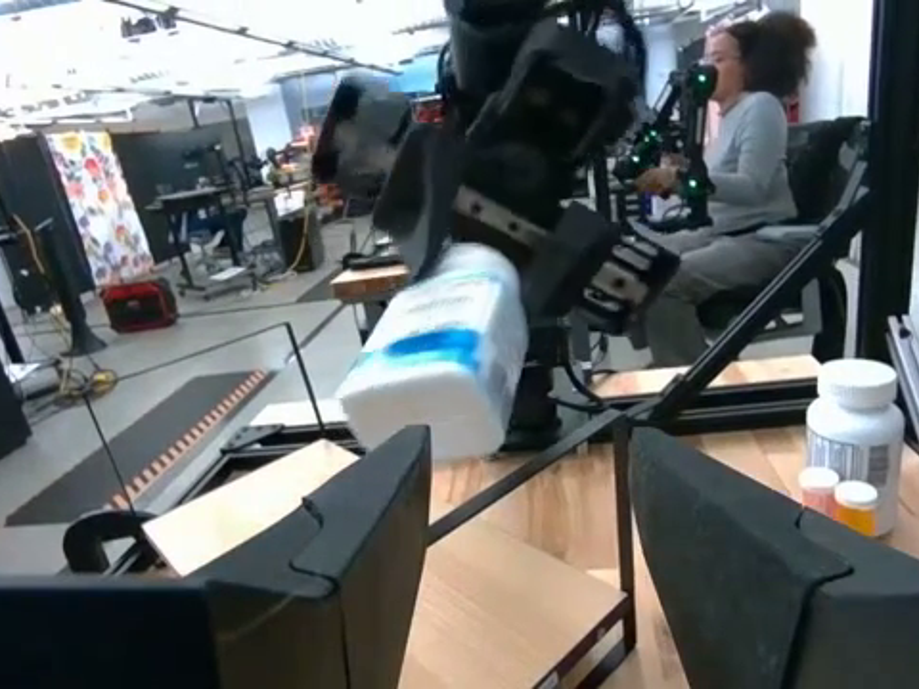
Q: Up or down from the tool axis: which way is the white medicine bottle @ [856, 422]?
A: down
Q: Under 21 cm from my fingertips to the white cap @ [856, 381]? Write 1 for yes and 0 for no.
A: 0
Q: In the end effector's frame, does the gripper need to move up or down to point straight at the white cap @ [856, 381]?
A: down
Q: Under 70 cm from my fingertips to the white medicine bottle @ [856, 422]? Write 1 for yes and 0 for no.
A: 1
